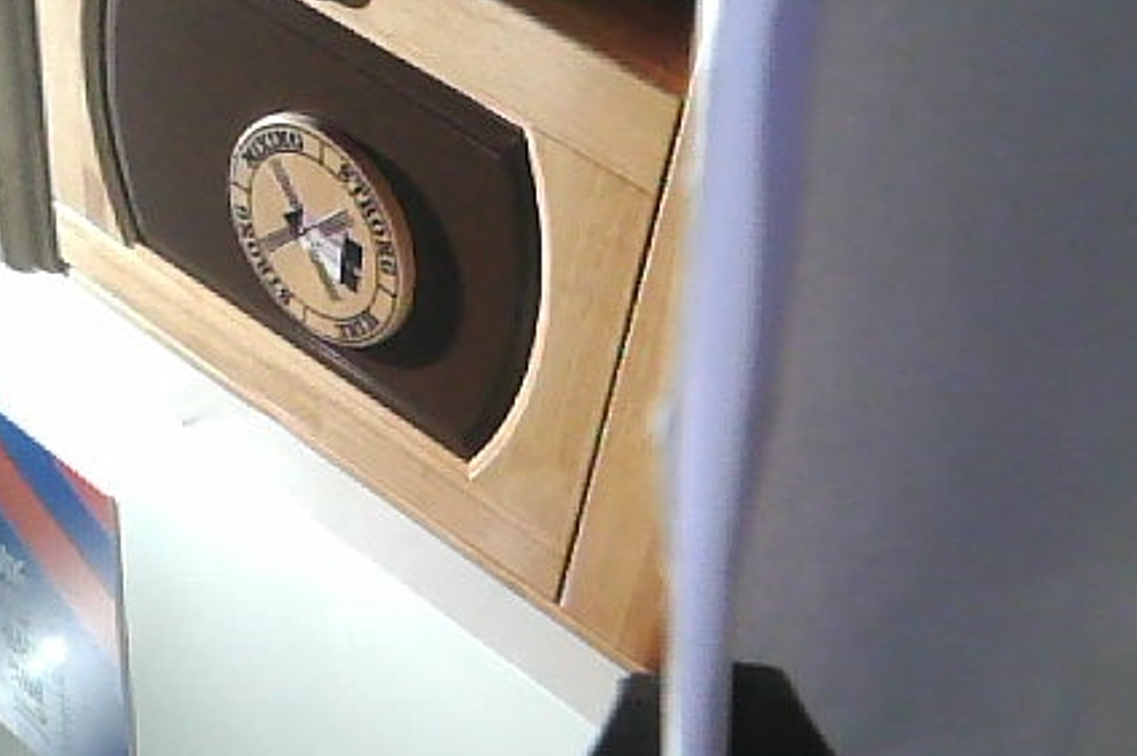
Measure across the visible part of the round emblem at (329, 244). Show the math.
Actual span ~ 15.9 cm
Opposite edges: (265, 117), (378, 342)
Span in pixels = sqrt((378 - 265)**2 + (342 - 117)**2) = 252 px
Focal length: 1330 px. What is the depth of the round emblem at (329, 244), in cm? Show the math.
Distance from the camera = focal length * actual span / span in pixels = 1330 * 15.9 / 252 = 83.9 cm
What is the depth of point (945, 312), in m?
0.229
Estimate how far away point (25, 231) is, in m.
1.056
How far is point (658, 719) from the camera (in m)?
0.104
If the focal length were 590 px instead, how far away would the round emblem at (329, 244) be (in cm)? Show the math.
Distance from the camera = focal length * actual span / span in pixels = 590 * 15.9 / 252 = 37.2 cm
